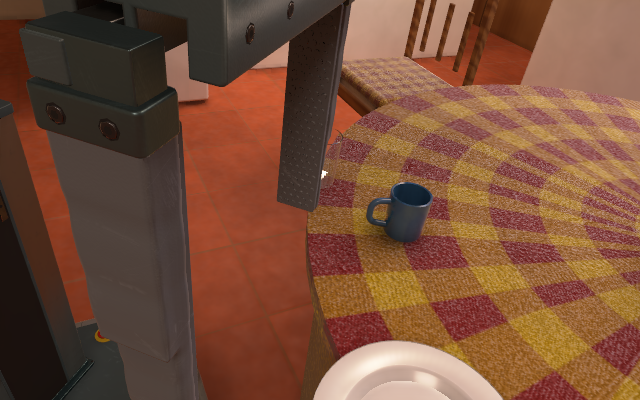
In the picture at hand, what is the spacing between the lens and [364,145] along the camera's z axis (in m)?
1.051

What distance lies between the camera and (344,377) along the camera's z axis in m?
0.557

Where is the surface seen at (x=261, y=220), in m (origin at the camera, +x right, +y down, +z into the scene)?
(-0.251, 0.088, 2.023)

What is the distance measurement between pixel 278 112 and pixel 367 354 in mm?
2413

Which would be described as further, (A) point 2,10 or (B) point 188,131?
(A) point 2,10

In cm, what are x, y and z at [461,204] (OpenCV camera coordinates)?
(27.3, 0.9, 90.7)

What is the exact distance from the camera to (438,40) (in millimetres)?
3926

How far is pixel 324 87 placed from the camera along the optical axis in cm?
23.6

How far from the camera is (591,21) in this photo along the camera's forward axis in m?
2.777

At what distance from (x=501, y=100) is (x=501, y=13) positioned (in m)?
3.952

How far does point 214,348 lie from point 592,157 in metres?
1.197

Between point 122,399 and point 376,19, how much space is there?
3.200m

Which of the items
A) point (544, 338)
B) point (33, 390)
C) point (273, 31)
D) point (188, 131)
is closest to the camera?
point (273, 31)

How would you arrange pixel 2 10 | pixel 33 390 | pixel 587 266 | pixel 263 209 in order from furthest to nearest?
pixel 2 10
pixel 263 209
pixel 33 390
pixel 587 266

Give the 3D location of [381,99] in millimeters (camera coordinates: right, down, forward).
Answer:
(235, -384, 1798)

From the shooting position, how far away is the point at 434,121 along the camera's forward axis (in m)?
1.192

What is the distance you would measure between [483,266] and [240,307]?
105.2cm

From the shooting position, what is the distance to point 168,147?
10.6 centimetres

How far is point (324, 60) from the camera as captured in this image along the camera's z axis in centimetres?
22.8

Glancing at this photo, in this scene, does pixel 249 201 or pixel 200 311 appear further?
pixel 249 201

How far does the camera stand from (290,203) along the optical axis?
0.932 ft

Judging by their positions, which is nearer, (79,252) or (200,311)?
(79,252)

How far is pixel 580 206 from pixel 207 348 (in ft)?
3.699
